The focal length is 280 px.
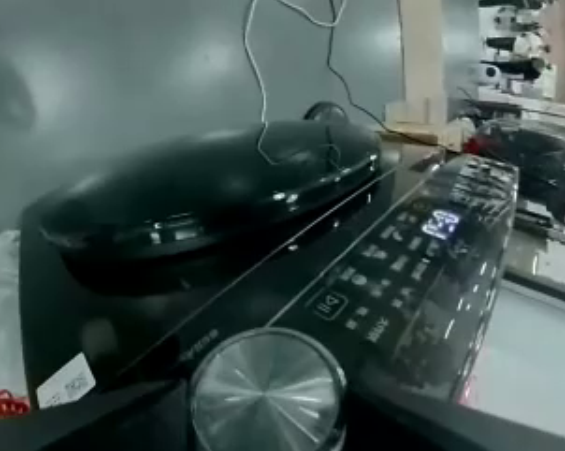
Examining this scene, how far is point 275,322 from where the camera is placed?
0.146 meters

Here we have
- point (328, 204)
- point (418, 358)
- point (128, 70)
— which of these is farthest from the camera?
point (128, 70)

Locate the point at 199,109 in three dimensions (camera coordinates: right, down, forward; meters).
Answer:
(-0.281, -0.400, 0.911)

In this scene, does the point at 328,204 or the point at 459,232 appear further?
the point at 328,204

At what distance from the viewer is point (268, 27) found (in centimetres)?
99.4

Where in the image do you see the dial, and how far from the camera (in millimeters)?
(270, 407), 88 millimeters

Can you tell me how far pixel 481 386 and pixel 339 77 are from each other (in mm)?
1444

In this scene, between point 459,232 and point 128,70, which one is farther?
point 128,70

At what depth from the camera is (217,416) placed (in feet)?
0.282

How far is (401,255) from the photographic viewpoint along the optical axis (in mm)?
188

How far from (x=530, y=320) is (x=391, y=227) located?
159.7 cm

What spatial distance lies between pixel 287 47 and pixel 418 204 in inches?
43.54

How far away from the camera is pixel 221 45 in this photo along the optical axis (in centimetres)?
89.4

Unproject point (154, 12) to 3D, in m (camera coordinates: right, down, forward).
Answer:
(-0.381, -0.658, 0.707)

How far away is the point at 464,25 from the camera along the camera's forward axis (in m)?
2.414

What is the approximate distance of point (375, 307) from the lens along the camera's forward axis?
0.150 metres

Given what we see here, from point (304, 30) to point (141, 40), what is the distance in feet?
2.343

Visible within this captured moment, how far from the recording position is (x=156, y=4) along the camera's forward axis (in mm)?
701
